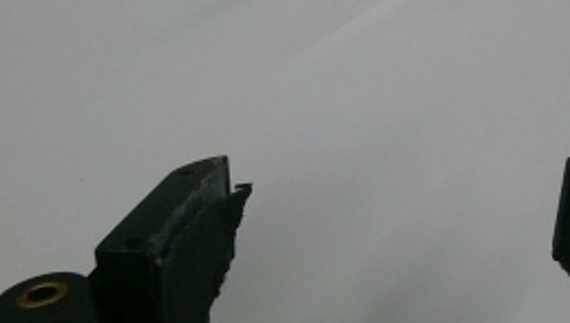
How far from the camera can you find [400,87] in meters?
0.24

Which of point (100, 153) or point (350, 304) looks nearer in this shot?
point (350, 304)

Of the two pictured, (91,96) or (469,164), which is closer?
(469,164)

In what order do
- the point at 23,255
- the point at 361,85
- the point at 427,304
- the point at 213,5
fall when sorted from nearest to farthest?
the point at 427,304, the point at 23,255, the point at 361,85, the point at 213,5

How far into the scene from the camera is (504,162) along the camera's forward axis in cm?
21.4

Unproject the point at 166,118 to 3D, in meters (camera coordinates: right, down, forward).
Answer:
(-0.056, -0.021, 0.241)

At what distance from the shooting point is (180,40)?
273mm

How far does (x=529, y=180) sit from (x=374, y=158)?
0.07 metres

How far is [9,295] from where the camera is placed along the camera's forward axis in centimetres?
7.1

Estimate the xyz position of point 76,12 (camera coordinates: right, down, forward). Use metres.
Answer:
(-0.117, -0.085, 0.290)

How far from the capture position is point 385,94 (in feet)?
0.79

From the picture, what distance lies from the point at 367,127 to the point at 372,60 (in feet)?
0.15

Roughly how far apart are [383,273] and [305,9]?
0.17 meters

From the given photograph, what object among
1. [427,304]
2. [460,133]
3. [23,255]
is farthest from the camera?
[460,133]

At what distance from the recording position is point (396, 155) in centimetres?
22.0

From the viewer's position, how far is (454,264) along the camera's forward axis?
188 mm

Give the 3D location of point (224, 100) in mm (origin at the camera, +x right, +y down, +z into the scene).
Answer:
(-29, -30, 246)

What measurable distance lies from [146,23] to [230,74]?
6.5 centimetres

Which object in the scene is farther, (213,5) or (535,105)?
(213,5)

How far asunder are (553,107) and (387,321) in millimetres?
143

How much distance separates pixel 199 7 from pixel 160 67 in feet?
0.17

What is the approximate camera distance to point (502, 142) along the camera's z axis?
22.0cm

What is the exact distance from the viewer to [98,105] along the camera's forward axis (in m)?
0.25
